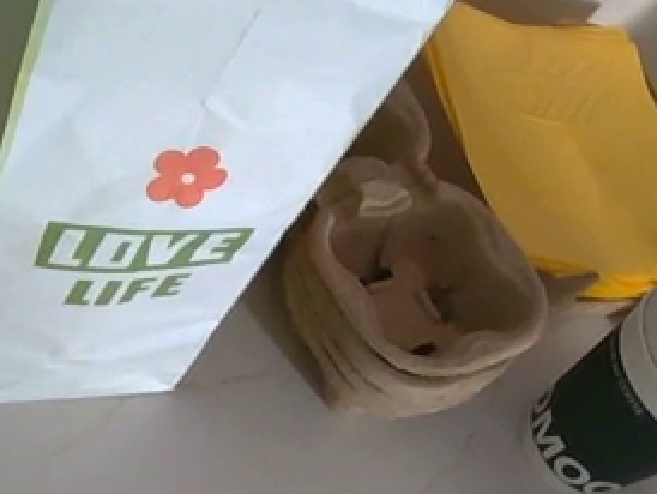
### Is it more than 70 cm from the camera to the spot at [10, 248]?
no

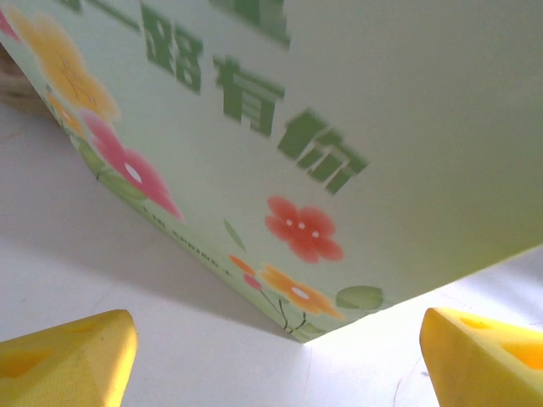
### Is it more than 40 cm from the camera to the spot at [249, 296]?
no

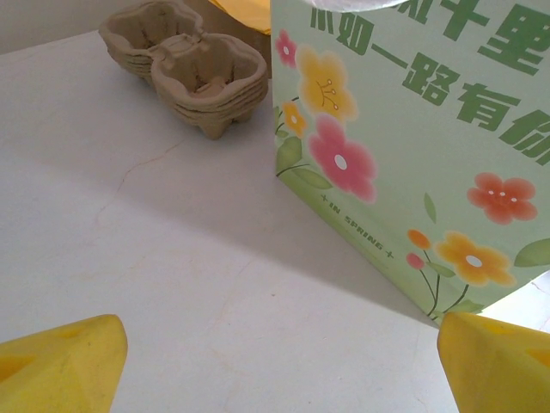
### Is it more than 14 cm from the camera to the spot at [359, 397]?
yes

